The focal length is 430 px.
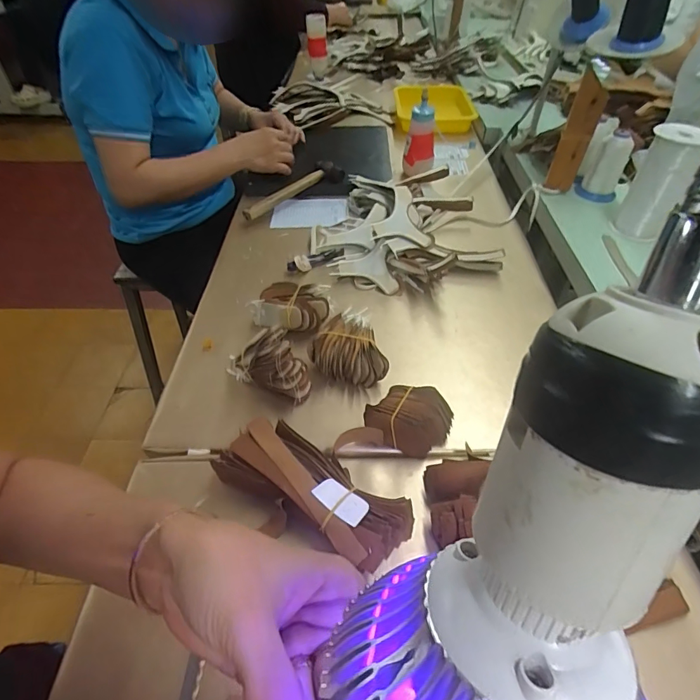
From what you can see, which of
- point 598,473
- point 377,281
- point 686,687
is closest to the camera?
point 598,473

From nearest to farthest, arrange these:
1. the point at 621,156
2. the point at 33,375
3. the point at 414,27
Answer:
the point at 621,156, the point at 33,375, the point at 414,27

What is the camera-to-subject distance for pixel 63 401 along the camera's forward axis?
145.5 centimetres

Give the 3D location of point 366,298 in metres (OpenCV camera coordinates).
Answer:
(0.026, -0.079, 0.650)

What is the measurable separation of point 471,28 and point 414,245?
132.1cm

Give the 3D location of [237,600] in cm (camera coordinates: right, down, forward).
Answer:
(-4.7, 10.5, 17.9)

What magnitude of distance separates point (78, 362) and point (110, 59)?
1.130m

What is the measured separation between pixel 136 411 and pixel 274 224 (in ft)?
2.874

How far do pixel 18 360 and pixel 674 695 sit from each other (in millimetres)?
1839

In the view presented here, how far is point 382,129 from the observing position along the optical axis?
3.267ft

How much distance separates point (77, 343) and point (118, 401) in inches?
13.25

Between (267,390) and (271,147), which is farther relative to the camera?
(271,147)

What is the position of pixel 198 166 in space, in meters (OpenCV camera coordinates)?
(-0.267, -0.322, 0.751)

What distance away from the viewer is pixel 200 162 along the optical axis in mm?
751

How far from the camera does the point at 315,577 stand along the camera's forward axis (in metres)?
0.198

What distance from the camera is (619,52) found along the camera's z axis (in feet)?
2.053

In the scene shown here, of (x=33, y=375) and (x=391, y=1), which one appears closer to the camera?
(x=33, y=375)

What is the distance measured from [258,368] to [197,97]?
636 mm

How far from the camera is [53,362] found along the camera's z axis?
150.0 centimetres

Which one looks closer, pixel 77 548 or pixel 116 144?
pixel 77 548

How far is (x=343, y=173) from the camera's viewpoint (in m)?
0.835

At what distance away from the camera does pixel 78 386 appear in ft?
4.792

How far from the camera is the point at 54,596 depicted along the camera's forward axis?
3.289 ft
